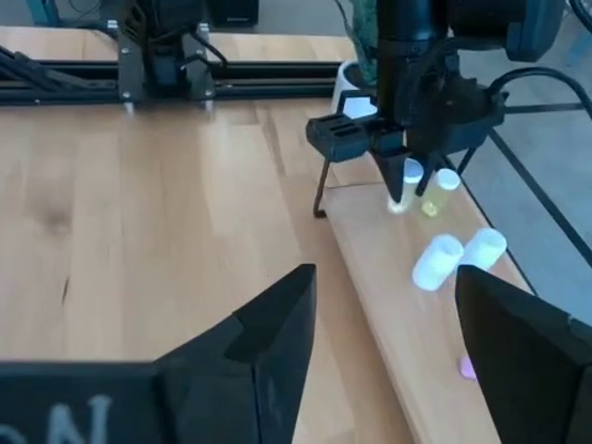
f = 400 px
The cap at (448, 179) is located 0.361 meters from the end effector's fingertips.
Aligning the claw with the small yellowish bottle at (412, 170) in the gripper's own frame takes 0.053 meters to the right and 0.039 meters down.
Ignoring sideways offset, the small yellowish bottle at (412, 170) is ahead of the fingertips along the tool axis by 0.289 meters.
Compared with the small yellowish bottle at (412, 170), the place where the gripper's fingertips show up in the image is lower.
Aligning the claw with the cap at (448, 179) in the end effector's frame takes 0.103 meters to the right and 0.062 meters down.
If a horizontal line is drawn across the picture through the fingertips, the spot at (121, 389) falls below it.
